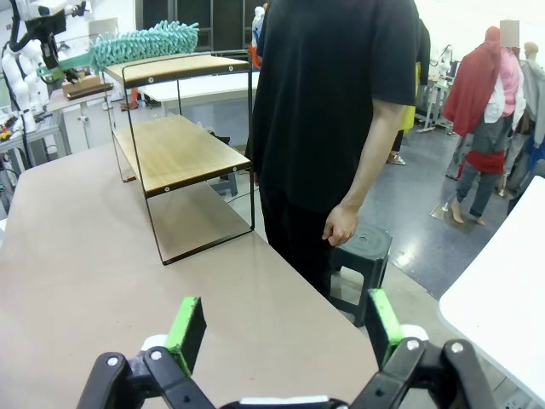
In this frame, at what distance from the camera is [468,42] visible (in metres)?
3.75

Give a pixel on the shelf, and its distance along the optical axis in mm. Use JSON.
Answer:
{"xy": [175, 153], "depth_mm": 593}

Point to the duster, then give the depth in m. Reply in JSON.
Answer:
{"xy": [145, 44], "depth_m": 0.631}

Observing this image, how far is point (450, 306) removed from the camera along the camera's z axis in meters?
0.47

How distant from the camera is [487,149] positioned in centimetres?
179.2

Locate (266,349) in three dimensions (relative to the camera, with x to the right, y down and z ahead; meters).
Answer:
(-0.008, 0.201, 0.419)

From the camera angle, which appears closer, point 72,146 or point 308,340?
point 308,340

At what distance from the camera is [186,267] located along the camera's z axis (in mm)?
556

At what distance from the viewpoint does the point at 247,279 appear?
539 millimetres

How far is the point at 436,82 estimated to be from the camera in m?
3.76

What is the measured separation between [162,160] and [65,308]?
338 mm

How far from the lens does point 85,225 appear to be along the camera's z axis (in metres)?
0.65

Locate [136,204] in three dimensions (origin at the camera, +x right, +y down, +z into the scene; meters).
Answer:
(-0.346, -0.019, 0.728)

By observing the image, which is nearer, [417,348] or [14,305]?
[417,348]

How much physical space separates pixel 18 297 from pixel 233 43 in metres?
7.90

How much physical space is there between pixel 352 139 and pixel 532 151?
2937mm

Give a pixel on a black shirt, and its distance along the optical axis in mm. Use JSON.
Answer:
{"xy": [332, 102], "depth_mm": 611}

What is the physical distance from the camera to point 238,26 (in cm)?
673.4

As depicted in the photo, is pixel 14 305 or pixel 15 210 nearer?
pixel 14 305

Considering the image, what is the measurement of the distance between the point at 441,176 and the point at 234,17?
639.1 cm
